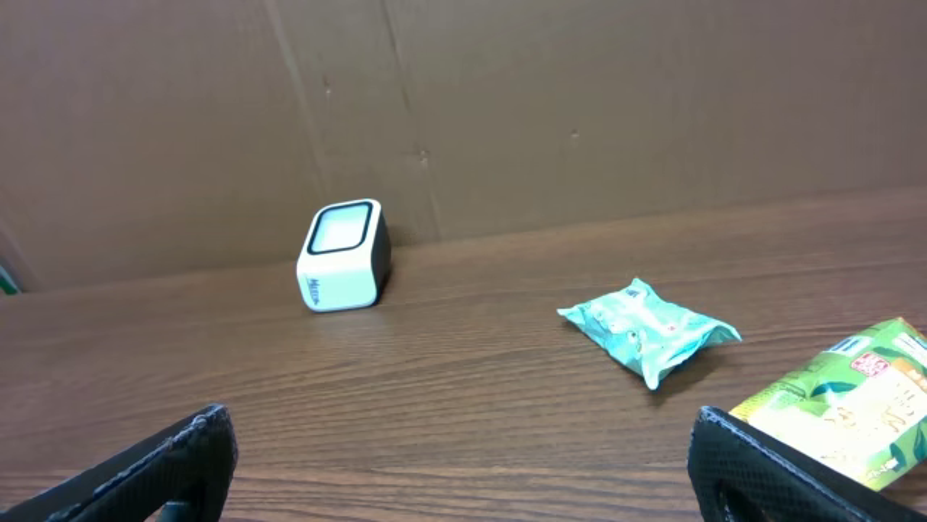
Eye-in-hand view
Query: How far forward, along the gripper's axis, is the teal packet seen at 648,332 from the tips of the jaws?
(1) 13 cm
(2) 69 cm
(3) 22 cm
(4) 39 cm
Result: 3
Query: Left or right: which way must the jaws travel to line up with the teal packet seen at 648,332?
(1) left
(2) right
Result: 2
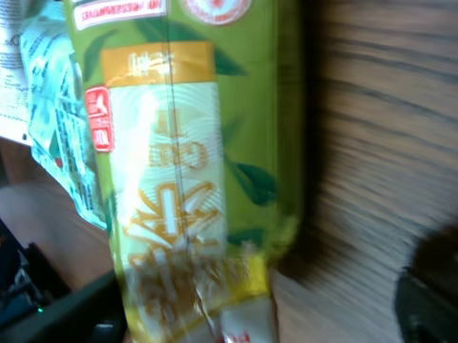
Query: How far forward, along the gripper's axis, is the teal packet seen at 59,131 from the tips of the jaws?
(1) 5 cm
(2) 3 cm
(3) 9 cm
Result: 3
Query: Left or right: which way must the jaws travel to line up with the teal packet seen at 59,131?
(1) right
(2) left
Result: 2
